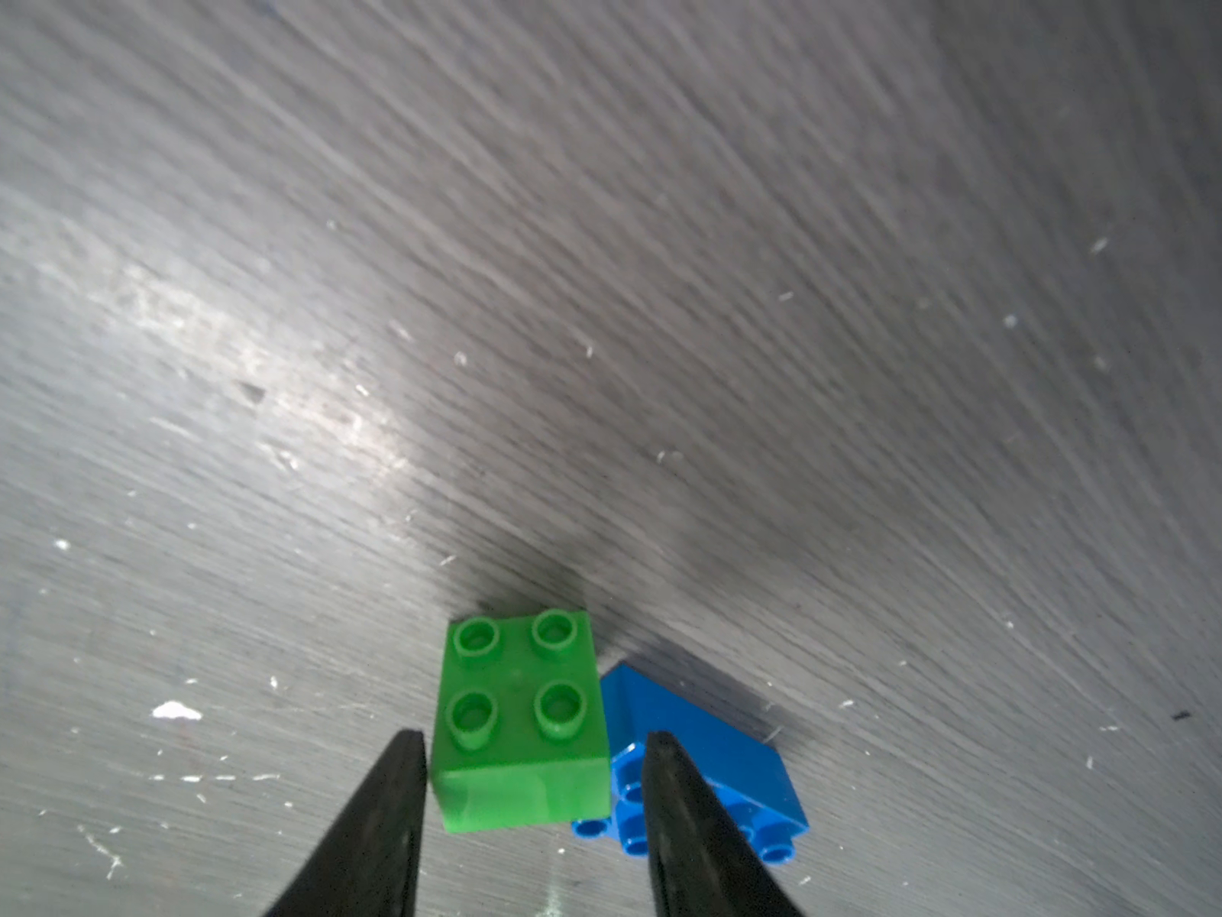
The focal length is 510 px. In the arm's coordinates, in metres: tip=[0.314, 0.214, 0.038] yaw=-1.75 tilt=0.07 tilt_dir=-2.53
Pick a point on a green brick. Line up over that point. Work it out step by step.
Green brick: pixel (520, 769)
Going straight down, the gripper lands at: (555, 754)
Offset right in the picture ≈ -0.007 m
Offset up in the picture ≈ 0.005 m (as if seen from straight overhead; perspective puts the point's pixel below the landing spot)
Picture right, in the arm's axes = (cos(yaw), sin(yaw)) = (cos(-1.75), sin(-1.75)) = (-0.178, -0.984)
Picture up, in the arm's axes = (-sin(yaw), cos(yaw)) = (0.984, -0.178)
Move = offset right × picture right + offset up × picture up = -0.007 × (-0.178, -0.984) + 0.005 × (0.984, -0.178) = (0.006, 0.006) m
New position = tip + move = (0.314, 0.214) + (0.006, 0.006) = (0.320, 0.220) m
Length of the move = √(0.006² + 0.006²) = 0.008 m
Lined up before the move (within 0.02 m)? 0.008 < 0.02, so yes
